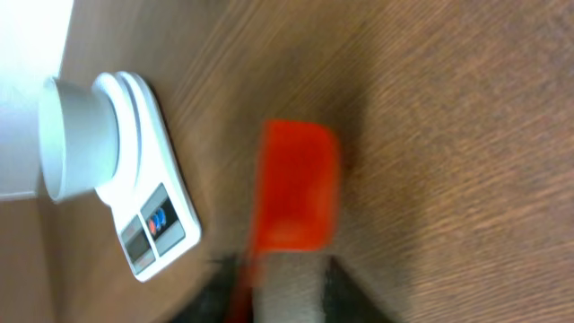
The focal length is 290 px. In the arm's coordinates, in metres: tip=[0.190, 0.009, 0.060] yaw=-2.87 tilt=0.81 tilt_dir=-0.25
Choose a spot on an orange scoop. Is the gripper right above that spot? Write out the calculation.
Orange scoop: pixel (296, 183)
Spot straight below the gripper: (380, 224)
Gap right in the picture ≈ -0.012 m
Gap up in the picture ≈ 0.025 m
Picture right, in the arm's axes = (cos(yaw), sin(yaw)) = (cos(-2.87), sin(-2.87)) = (-0.963, -0.268)
Picture up, in the arm's axes = (-sin(yaw), cos(yaw)) = (0.268, -0.963)
Move = gap right × picture right + gap up × picture up = -0.012 × (-0.963, -0.268) + 0.025 × (0.268, -0.963) = (0.018, -0.021) m
New position = tip + move = (0.190, 0.009) + (0.018, -0.021) = (0.208, -0.012) m
Distance to move = √(0.018² + (-0.021)²) = 0.028 m
Lined up (within 0.02 m)? 0.028 ≥ 0.02, so no
